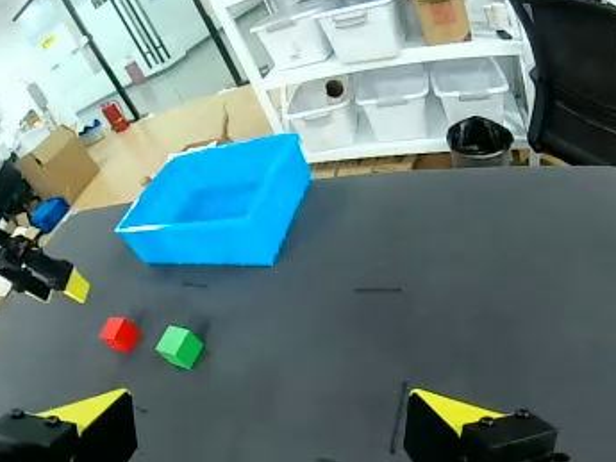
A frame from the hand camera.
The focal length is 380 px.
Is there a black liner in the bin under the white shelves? Yes, there is.
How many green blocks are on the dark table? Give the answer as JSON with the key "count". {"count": 1}
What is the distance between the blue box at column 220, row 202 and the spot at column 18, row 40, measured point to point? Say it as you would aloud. five hundred twenty-one centimetres
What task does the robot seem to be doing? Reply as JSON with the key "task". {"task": "picking up small colored blocks and putting them in the blue bin"}
